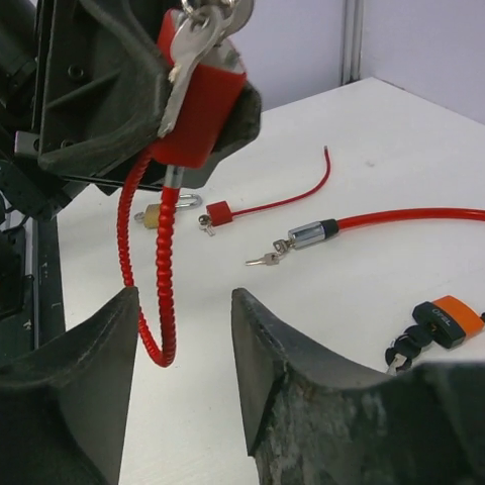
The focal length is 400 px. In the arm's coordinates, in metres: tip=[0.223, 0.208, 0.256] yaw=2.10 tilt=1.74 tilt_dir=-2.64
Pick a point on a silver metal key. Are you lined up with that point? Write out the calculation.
Silver metal key: at (195, 39)
Spot straight below the gripper: (184, 296)
Offset right in the picture ≈ 0.021 m
Offset up in the picture ≈ 0.000 m
Picture right, in the arm's axes = (cos(yaw), sin(yaw)) = (cos(2.10), sin(2.10)) = (-0.505, 0.863)
Picture up, in the arm's axes = (-sin(yaw), cos(yaw)) = (-0.863, -0.505)
Move = offset right × picture right + offset up × picture up = 0.021 × (-0.505, 0.863) + 0.000 × (-0.863, -0.505) = (-0.011, 0.018) m
Target = tip + move = (0.223, 0.208) + (-0.011, 0.018) = (0.212, 0.226) m
Distance to move = √((-0.011)² + 0.018²) = 0.021 m
Lined up (within 0.02 m)? 0.021 ≥ 0.02, so no
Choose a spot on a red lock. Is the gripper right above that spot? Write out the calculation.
Red lock: at (217, 83)
Spot straight below the gripper: (184, 296)
Offset right in the picture ≈ 0.024 m
Offset up in the picture ≈ -0.004 m
Picture right, in the arm's axes = (cos(yaw), sin(yaw)) = (cos(2.10), sin(2.10)) = (-0.505, 0.863)
Picture up, in the arm's axes = (-sin(yaw), cos(yaw)) = (-0.863, -0.505)
Move = offset right × picture right + offset up × picture up = 0.024 × (-0.505, 0.863) + (-0.004) × (-0.863, -0.505) = (-0.009, 0.023) m
Target = tip + move = (0.223, 0.208) + (-0.009, 0.023) = (0.214, 0.231) m
Distance to move = √((-0.009)² + 0.023²) = 0.025 m
Lined up (within 0.02 m)? 0.025 ≥ 0.02, so no
